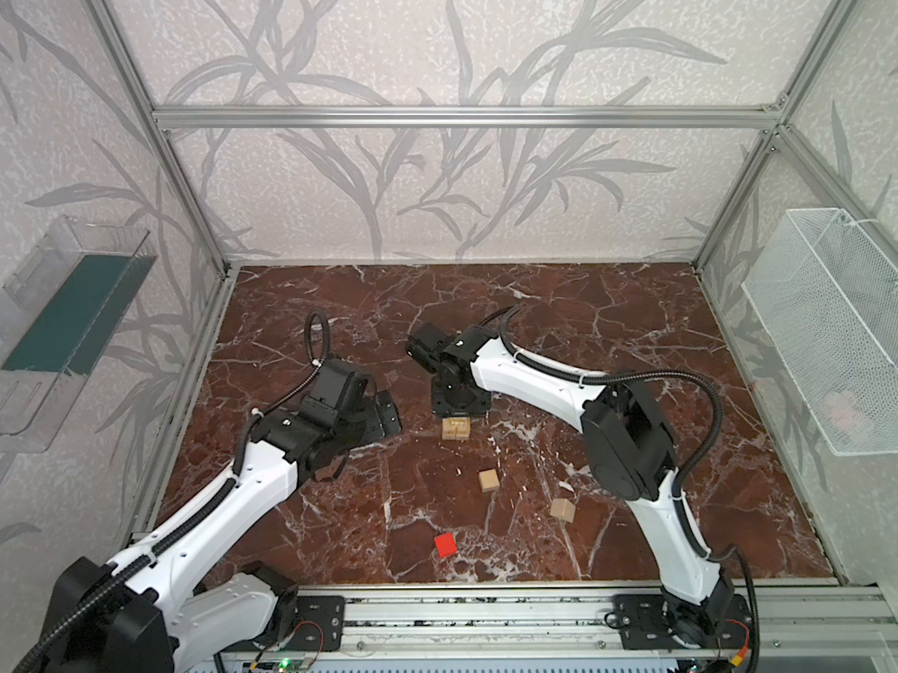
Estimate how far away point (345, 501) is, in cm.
87.5
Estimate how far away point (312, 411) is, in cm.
63.5
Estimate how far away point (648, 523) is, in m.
0.61
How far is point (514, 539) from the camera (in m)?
0.83
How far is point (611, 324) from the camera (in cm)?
112.9
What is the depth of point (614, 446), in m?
0.54
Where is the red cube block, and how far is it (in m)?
(446, 545), 0.819 m
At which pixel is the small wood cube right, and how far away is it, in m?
(563, 508), 0.850 m
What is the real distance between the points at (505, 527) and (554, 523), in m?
0.08
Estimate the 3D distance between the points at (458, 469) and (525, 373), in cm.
36.1
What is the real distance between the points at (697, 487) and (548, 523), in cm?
28.0
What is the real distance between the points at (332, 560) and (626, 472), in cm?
51.7
